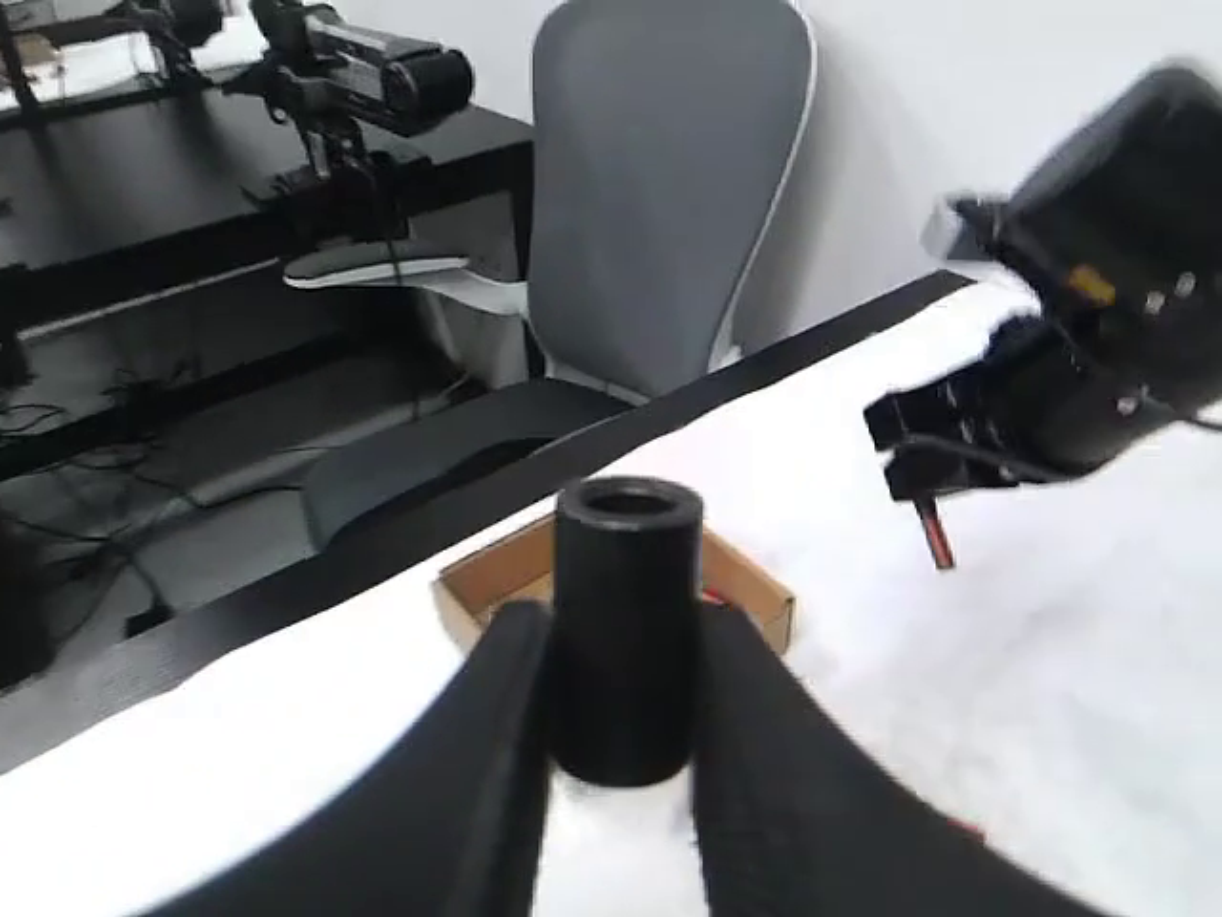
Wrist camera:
Checking: how far is the black sleeve from my camera right now (cm)? Answer in a sentence.
Answer:
The camera is separated from the black sleeve by 10.6 cm.
real length of the black sleeve (cm)? Answer in a sentence.
Answer:
The maximum extent of the black sleeve is roughly 3.7 cm.
Can the hand, opened 4 cm, get around the black sleeve?
Answer:
Yes
